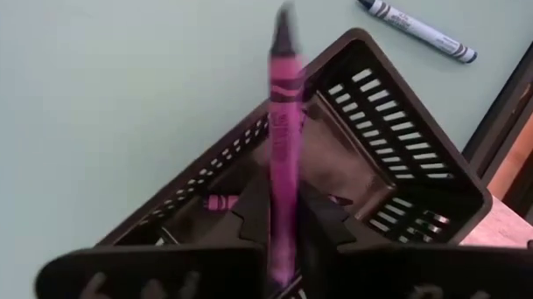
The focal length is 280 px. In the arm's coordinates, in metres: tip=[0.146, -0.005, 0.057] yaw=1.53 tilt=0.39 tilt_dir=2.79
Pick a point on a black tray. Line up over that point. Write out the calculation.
Black tray: pixel (384, 150)
Spot straight below the gripper: (257, 173)
Error right in the picture ~ 0.077 m
Error up in the picture ~ 0.015 m
Picture right, in the arm's axes = (cos(yaw), sin(yaw)) = (cos(1.53), sin(1.53)) = (0.041, 0.999)
Picture up, in the arm's axes = (-sin(yaw), cos(yaw)) = (-0.999, 0.041)
Move = error right * picture right + error up * picture up = 0.077 * (0.041, 0.999) + 0.015 * (-0.999, 0.041) = (-0.012, 0.078) m
Goal = tip + move = (0.146, -0.005) + (-0.012, 0.078) = (0.134, 0.073) m
Distance to move = sqrt((-0.012)**2 + 0.078**2) = 0.079 m
Lined up already (within 0.02 m)? 0.079 >= 0.02, so no
